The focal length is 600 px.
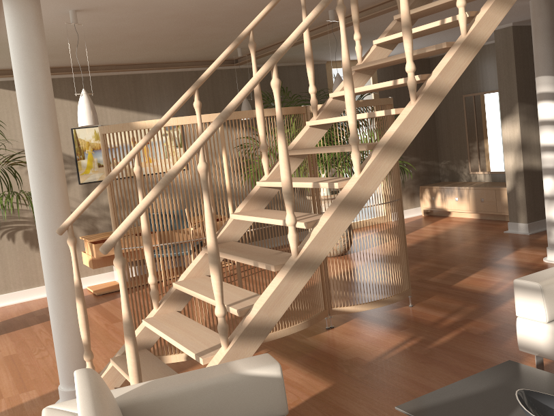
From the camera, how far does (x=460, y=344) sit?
3.92 metres

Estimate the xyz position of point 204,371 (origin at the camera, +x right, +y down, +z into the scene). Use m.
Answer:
(-0.28, 0.63, 2.36)

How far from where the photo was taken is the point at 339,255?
6974 mm

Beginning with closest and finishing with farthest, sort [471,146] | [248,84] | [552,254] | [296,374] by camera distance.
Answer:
[248,84], [296,374], [552,254], [471,146]

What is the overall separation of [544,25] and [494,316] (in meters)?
2.73

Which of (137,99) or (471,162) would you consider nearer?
(137,99)

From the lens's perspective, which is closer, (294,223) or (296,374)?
(294,223)

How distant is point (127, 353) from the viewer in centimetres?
249

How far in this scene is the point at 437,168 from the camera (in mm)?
9537

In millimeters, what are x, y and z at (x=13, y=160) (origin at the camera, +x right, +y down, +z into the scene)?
(-2562, -460, 5785)

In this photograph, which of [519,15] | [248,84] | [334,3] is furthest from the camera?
[519,15]

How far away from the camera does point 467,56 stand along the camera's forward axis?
3380mm

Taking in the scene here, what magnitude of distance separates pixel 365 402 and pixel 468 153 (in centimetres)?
647

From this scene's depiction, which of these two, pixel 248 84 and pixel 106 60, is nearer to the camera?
pixel 248 84

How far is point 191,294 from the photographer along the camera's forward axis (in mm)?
3305

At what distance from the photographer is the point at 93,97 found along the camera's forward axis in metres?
6.78

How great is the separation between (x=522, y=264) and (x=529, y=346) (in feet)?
9.00

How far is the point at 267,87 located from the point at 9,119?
3.22 meters

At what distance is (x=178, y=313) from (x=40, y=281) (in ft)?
12.1

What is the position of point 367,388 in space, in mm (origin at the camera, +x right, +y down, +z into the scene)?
(505, 1007, 3425)

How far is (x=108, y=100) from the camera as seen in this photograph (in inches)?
270

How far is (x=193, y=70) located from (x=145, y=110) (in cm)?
81

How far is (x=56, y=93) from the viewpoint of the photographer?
6.58 metres
